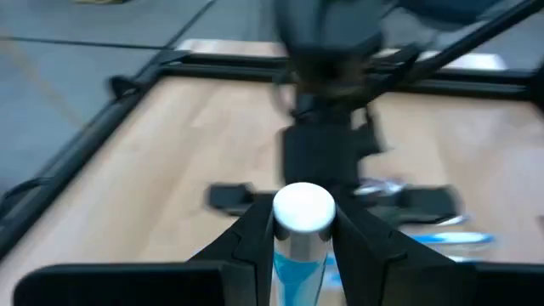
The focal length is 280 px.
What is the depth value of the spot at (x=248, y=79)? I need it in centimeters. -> About 56.6 centimeters
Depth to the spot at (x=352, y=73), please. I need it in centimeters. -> About 17.9 centimeters
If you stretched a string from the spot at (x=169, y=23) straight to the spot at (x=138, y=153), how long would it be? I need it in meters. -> About 3.138 meters
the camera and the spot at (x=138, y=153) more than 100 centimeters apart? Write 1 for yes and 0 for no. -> 0
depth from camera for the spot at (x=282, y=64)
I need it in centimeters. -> About 58.2 centimeters
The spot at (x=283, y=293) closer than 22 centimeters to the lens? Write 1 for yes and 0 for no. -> 1
